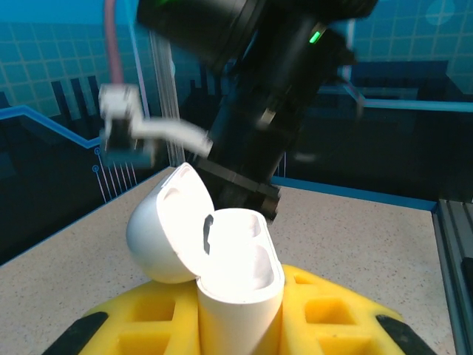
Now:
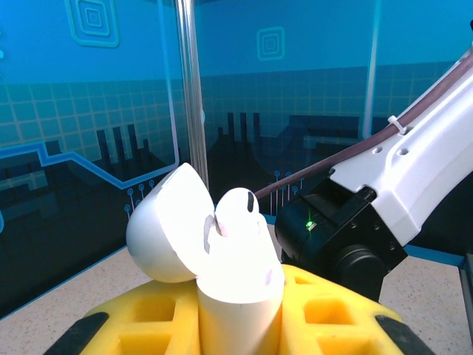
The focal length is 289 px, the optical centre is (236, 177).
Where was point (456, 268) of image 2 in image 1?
[429, 212]
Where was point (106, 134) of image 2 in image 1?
[63, 86]
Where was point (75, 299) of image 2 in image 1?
[44, 263]
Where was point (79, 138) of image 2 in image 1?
[31, 90]
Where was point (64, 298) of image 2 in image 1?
[32, 263]
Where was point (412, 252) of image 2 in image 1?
[388, 200]
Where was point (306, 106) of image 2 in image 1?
hidden
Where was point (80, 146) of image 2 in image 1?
[33, 99]
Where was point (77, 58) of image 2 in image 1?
out of view
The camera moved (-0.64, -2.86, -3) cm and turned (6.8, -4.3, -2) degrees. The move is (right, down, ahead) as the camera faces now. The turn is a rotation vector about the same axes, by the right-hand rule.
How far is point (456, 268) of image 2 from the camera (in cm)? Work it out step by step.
Match in image 1: (429, 212)
Lens distortion: small
Corrected for the turn = (429, 212) rotated by (-6.8, 4.3, 2) degrees = (465, 258)
Shift in y = 258 - 268 = -10 px
Pixels from centre = 258 - 177 = 81 px
Depth = (focal length * move down - pixels from centre * move ahead) / shift = (289 * (-2.86) - 81 * (-3)) / (-10) = (-826.54 - (-243)) / (-10) = -583.54 / (-10) = 58.4 cm
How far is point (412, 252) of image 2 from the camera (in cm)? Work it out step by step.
Match in image 1: (388, 200)
Lens distortion: small
Corrected for the turn = (388, 200) rotated by (-6.8, 4.3, 2) degrees = (418, 243)
Shift in y = 243 - 252 = -9 px, too small to triangulate
Depth ≈ 65.6 cm
